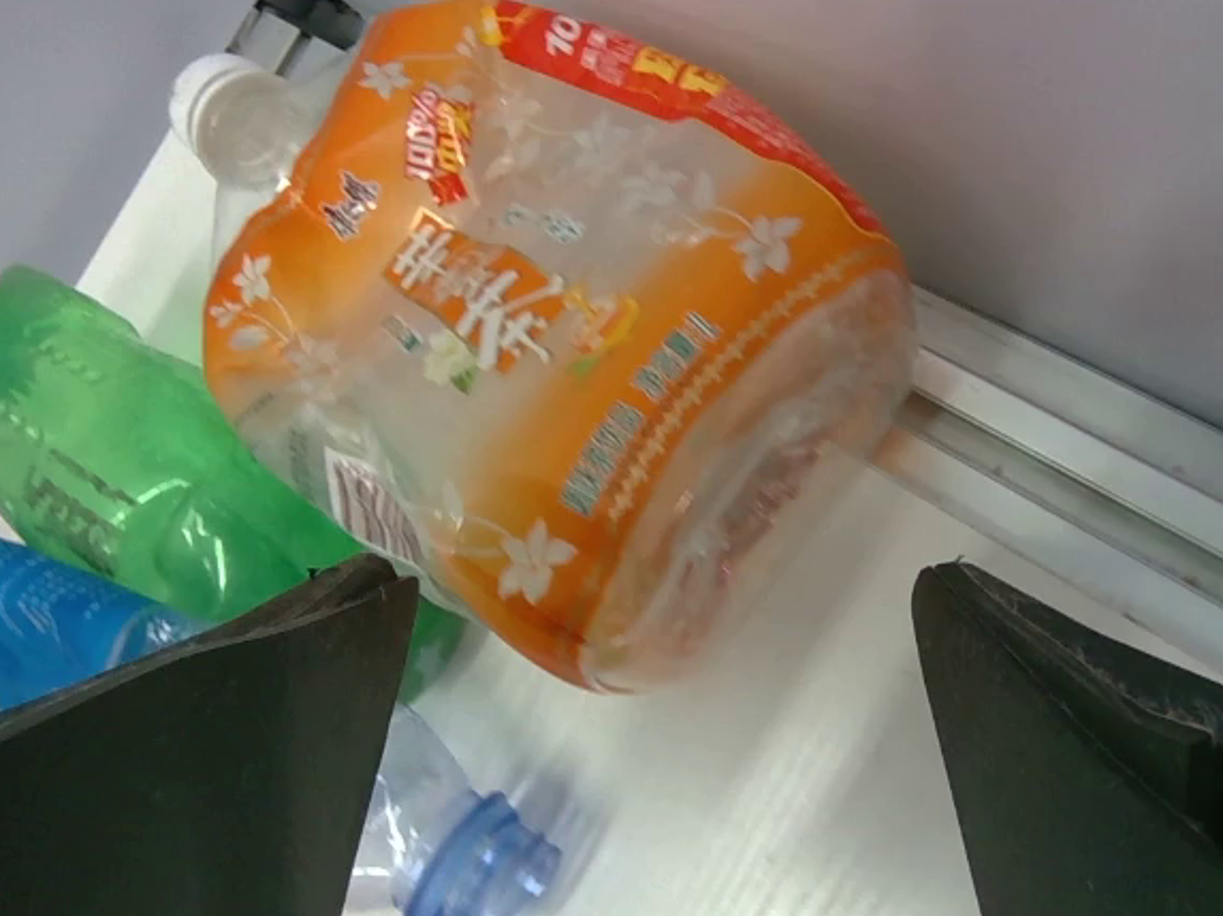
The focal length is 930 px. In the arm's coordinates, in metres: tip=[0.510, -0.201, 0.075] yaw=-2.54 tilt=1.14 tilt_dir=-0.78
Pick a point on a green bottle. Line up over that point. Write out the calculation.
Green bottle: at (65, 423)
Spot straight below the gripper: (761, 605)
Offset right in the image: about -0.157 m
Offset up in the image: about 0.042 m
Image right, in the arm's axes = (cos(yaw), sin(yaw)) = (cos(-2.54), sin(-2.54)) = (-0.824, -0.566)
Image up, in the arm's axes = (-sin(yaw), cos(yaw)) = (0.566, -0.824)
Move = offset right * image right + offset up * image up = -0.157 * (-0.824, -0.566) + 0.042 * (0.566, -0.824) = (0.153, 0.054) m
Goal = tip + move = (0.510, -0.201) + (0.153, 0.054) = (0.663, -0.147) m
Distance to move = sqrt(0.153^2 + 0.054^2) = 0.162 m
Lined up already (within 0.02 m)? 0.162 >= 0.02, so no
